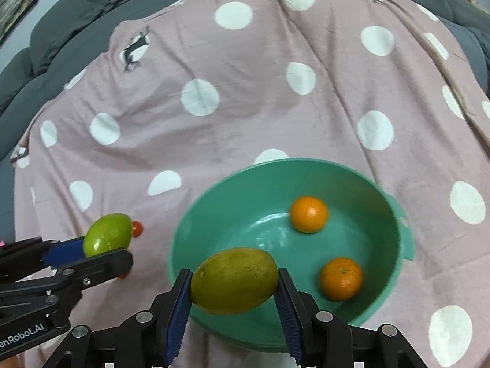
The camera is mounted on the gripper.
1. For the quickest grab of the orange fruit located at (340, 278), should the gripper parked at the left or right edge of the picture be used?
Right
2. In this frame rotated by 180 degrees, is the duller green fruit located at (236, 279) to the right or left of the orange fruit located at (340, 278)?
Right
